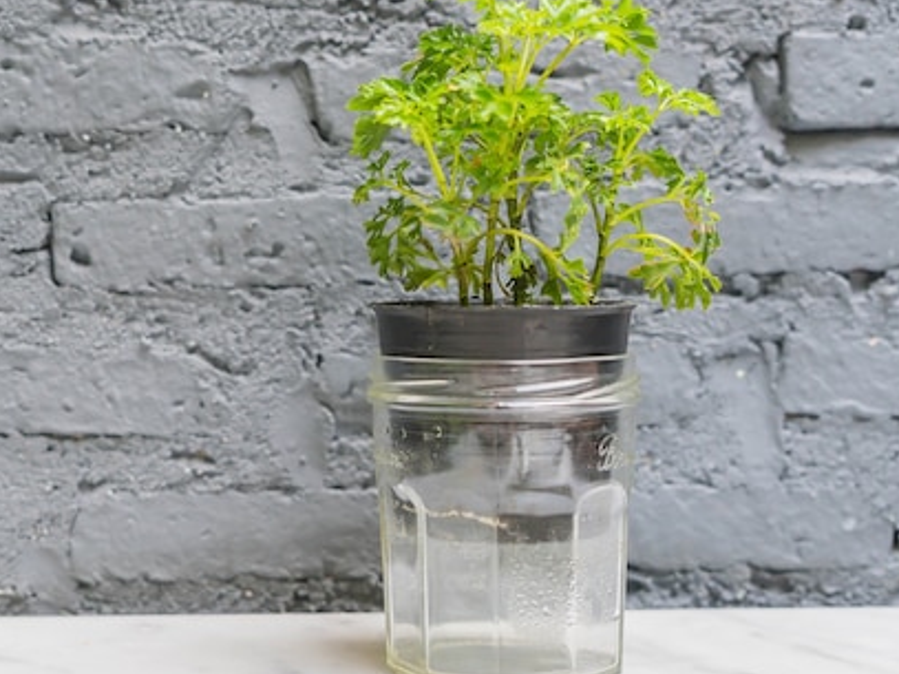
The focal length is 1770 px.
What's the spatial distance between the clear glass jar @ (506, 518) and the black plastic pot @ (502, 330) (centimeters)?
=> 6.4
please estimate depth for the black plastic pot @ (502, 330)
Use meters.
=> 0.588
